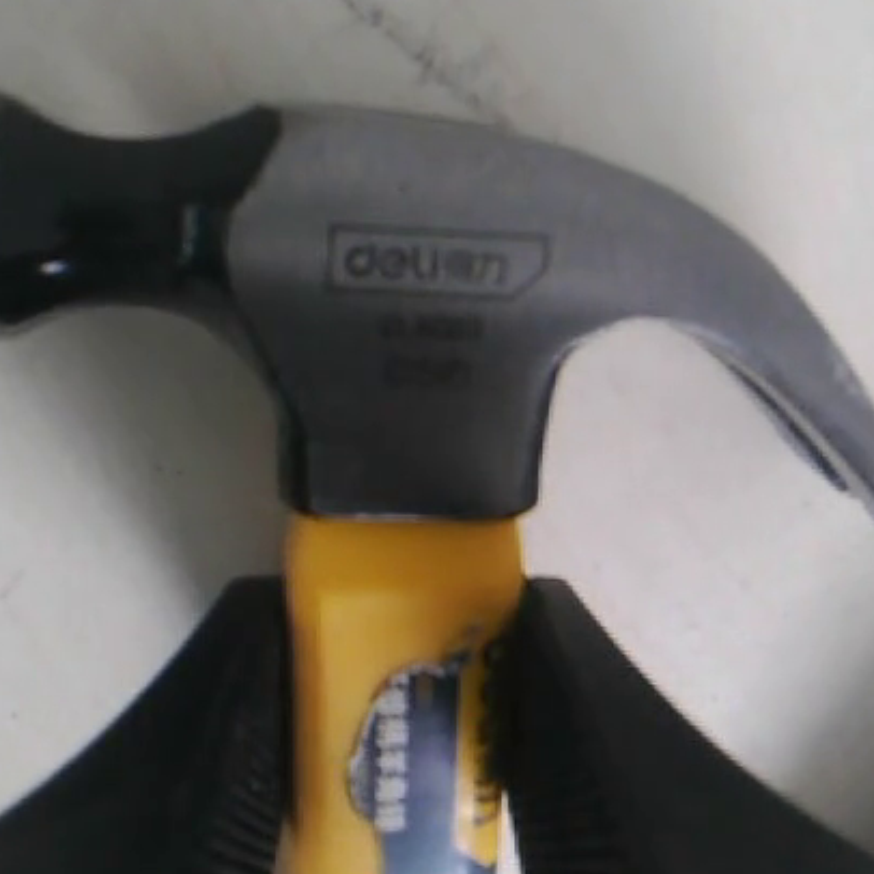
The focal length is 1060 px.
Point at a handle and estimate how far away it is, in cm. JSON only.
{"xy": [401, 608], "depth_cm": 9.7}
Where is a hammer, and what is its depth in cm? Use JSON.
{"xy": [410, 270], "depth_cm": 8.7}
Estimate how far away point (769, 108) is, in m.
0.12
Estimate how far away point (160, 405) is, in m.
0.12
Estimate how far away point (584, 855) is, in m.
0.08
